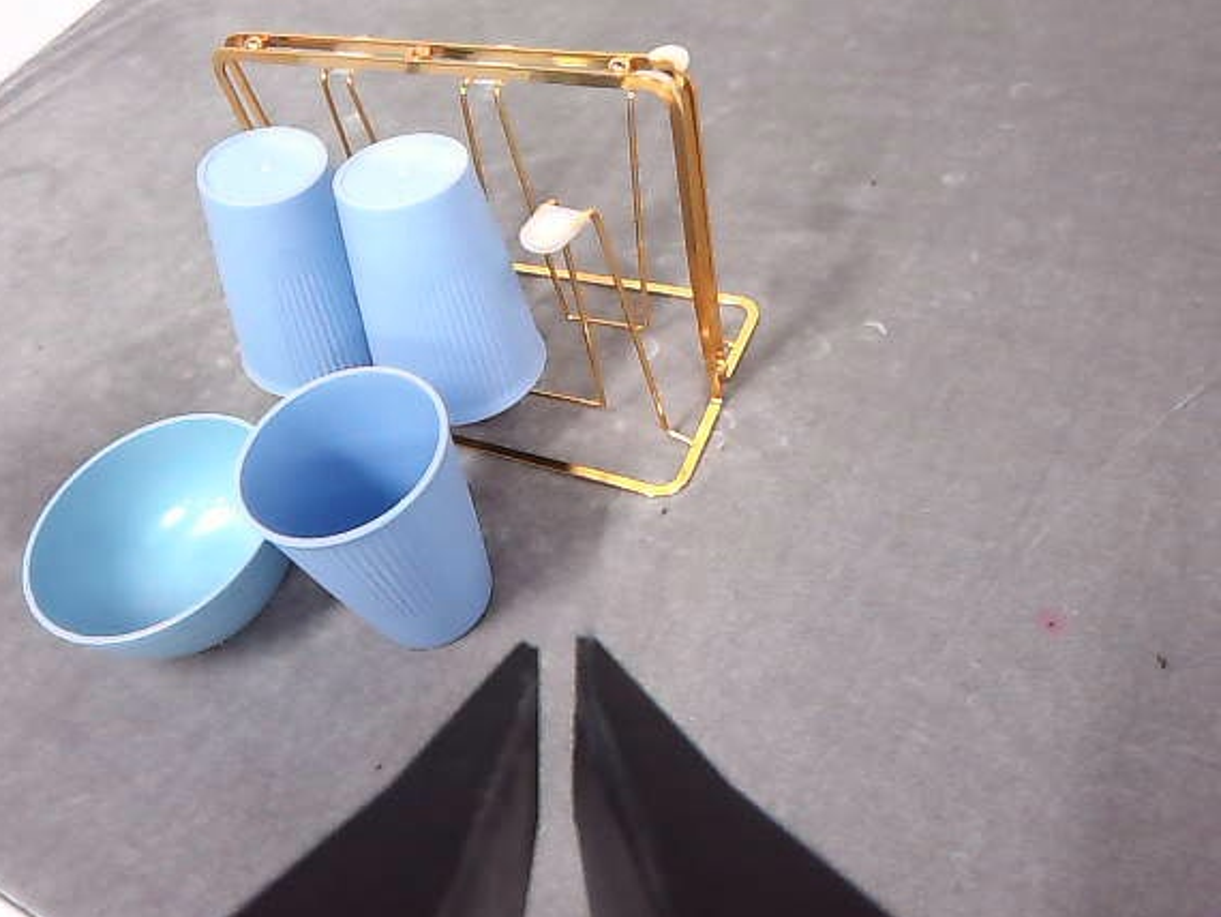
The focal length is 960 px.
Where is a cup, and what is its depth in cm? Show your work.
Pixel: (352, 483)
Endpoints: (321, 379), (397, 641)
Size in pixels = √((397 - 321)² + (641 - 379)²) = 273 px
True size ≈ 11.3 cm
Distance = focal length × true size / size in pixels = 960 × 11.3 / 273 = 39.7 cm
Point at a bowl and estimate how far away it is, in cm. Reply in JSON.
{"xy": [146, 562], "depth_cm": 46.3}
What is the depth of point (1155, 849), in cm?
31.1
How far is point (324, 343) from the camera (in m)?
0.449
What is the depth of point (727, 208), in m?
0.552
